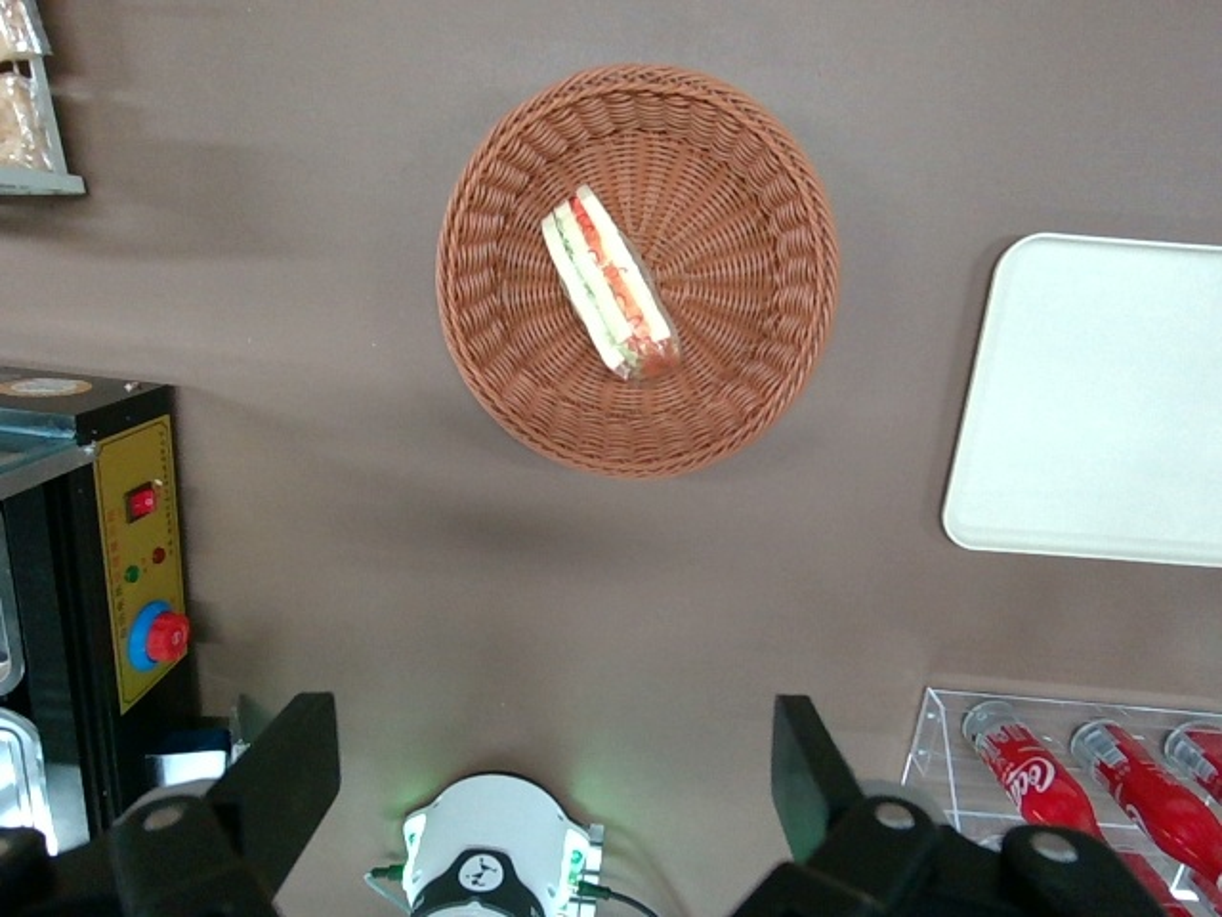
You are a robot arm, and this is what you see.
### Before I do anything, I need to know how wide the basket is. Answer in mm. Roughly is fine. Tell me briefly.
Approximately 290 mm.

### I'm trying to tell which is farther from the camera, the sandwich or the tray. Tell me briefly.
That would be the tray.

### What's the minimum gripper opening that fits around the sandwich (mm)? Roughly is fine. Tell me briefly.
I'd estimate 53 mm.

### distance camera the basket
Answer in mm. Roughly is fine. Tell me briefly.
Somewhere near 581 mm.

